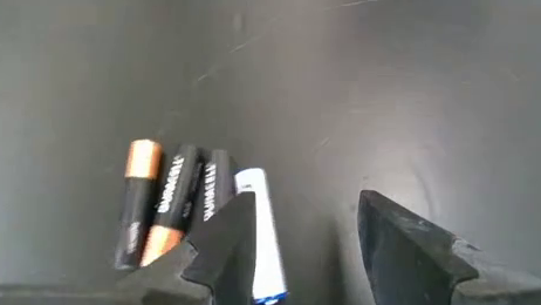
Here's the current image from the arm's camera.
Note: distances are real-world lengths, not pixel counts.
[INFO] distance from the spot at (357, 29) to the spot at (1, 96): 6.1in
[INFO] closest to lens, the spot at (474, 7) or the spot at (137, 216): the spot at (137, 216)
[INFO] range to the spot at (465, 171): 5.6in
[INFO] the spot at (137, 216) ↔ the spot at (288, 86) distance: 3.0in
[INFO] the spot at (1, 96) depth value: 6.2in
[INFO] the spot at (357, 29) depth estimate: 6.4in
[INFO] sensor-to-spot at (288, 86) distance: 6.1in
